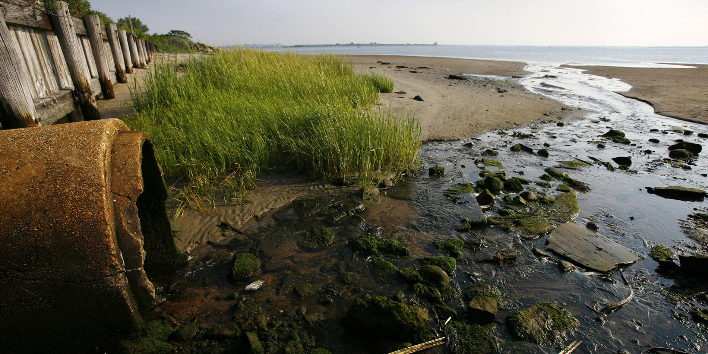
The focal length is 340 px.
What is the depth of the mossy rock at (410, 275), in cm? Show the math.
Edge pixels: (400, 276), (421, 276)
True size ≈ 16.9 cm
Size in the image = 421 - 400 = 21 px
Depth = focal length × true size / size in the image = 340 × 16.9 / 21 = 273.6 cm
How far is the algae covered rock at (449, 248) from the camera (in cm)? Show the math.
Edge pixels: (433, 242), (461, 252)
True size ≈ 27.7 cm
Size in the image = √((461 - 433)² + (252 - 242)²) = 30 px
Depth = focal length × true size / size in the image = 340 × 27.7 / 30 = 313.9 cm
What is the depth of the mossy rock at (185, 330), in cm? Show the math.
Edge pixels: (169, 338), (198, 326)
True size ≈ 19.7 cm
Size in the image = √((198 - 169)² + (338 - 326)²) = 31 px
Depth = focal length × true size / size in the image = 340 × 19.7 / 31 = 216.1 cm
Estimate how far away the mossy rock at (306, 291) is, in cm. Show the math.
Edge pixels: (295, 293), (317, 286)
True size ≈ 17.6 cm
Size in the image = √((317 - 295)² + (293 - 286)²) = 23 px
Depth = focal length × true size / size in the image = 340 × 17.6 / 23 = 260.2 cm
